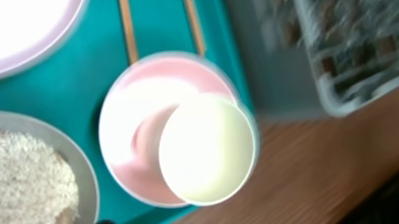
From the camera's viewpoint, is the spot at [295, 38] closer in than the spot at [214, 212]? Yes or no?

yes

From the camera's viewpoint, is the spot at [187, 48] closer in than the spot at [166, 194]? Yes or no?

no

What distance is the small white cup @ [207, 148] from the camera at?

around 313 mm

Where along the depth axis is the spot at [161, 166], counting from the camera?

around 286 mm

